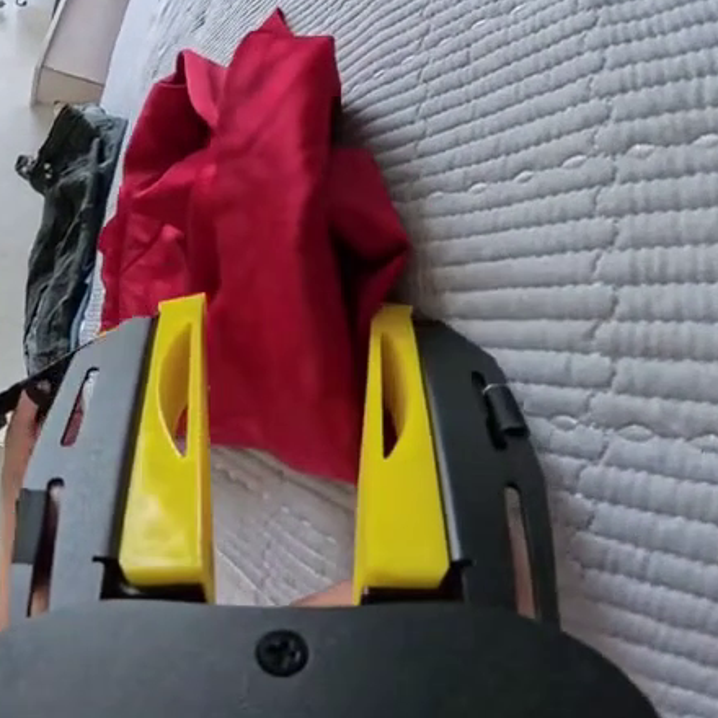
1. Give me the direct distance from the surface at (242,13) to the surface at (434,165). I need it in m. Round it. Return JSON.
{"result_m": 0.33}
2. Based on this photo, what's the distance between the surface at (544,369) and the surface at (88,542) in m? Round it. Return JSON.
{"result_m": 0.11}
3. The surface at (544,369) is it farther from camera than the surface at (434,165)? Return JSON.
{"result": false}
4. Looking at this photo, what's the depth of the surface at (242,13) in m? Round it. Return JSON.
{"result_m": 0.33}
